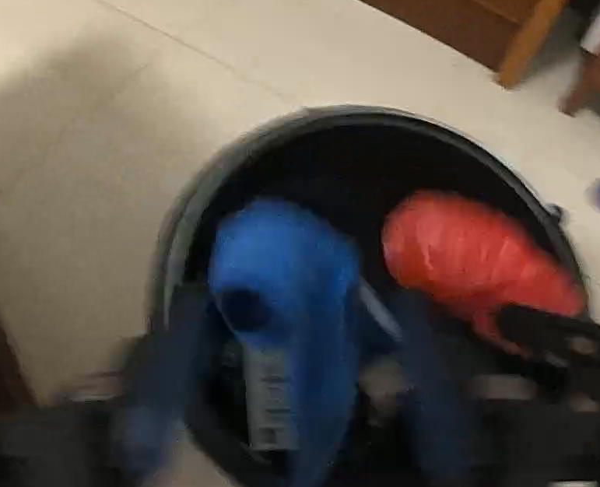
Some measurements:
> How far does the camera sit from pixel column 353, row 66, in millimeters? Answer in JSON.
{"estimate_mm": 649}
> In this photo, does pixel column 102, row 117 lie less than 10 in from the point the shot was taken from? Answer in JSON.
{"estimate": false}
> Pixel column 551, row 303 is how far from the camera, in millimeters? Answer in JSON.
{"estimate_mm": 170}
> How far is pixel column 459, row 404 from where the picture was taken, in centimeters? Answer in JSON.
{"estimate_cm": 7.7}
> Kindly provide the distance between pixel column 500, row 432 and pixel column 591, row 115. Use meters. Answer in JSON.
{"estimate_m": 0.827}
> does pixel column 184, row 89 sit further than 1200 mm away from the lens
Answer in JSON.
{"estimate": false}
